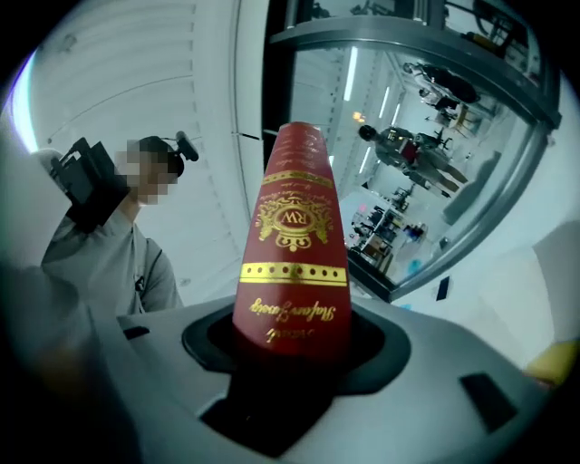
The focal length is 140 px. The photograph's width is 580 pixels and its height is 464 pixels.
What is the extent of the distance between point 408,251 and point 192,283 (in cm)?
383.0

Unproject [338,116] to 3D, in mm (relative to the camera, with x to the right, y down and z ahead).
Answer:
(985, -2485, 2485)

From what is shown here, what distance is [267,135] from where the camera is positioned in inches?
43.69

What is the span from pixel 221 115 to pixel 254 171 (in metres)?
0.698

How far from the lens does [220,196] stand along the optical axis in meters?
1.860

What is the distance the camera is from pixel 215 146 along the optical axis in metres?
1.263

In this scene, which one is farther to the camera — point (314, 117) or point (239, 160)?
point (314, 117)

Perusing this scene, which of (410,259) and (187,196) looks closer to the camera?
(410,259)

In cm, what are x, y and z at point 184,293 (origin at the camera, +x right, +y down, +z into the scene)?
(-243.2, 146.0, 236.3)

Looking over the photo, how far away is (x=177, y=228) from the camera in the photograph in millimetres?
1641

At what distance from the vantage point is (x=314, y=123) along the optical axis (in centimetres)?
237.4

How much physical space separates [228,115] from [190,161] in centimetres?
72.0

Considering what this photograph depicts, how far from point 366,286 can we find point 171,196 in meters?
2.407

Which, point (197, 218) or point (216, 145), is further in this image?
point (197, 218)

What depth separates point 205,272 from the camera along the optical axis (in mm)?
2590

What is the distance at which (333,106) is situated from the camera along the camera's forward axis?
7.801 feet

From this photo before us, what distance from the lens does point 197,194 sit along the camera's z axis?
5.366 ft
